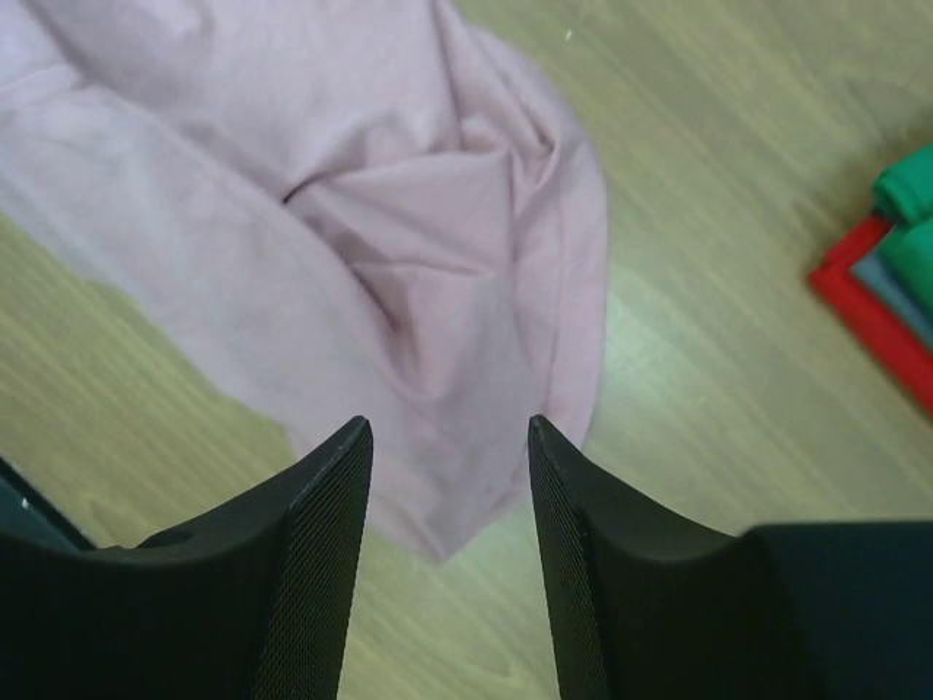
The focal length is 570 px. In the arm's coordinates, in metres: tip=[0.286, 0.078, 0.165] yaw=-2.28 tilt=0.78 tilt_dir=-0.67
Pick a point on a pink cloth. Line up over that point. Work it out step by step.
Pink cloth: at (344, 193)
Where the gripper would land: (471, 365)
Offset right in the picture ≈ -0.059 m
Offset up in the picture ≈ 0.086 m
Picture right, in the arm's axes = (cos(yaw), sin(yaw)) = (cos(-2.28), sin(-2.28)) = (-0.651, -0.759)
Picture up, in the arm's axes = (-sin(yaw), cos(yaw)) = (0.759, -0.651)
Move = offset right * picture right + offset up * picture up = -0.059 * (-0.651, -0.759) + 0.086 * (0.759, -0.651) = (0.104, -0.011) m
Target = tip + move = (0.286, 0.078) + (0.104, -0.011) = (0.390, 0.067) m
Distance to move = sqrt(0.104^2 + (-0.011)^2) = 0.105 m
Lined up already (within 0.02 m)? 0.105 >= 0.02, so no
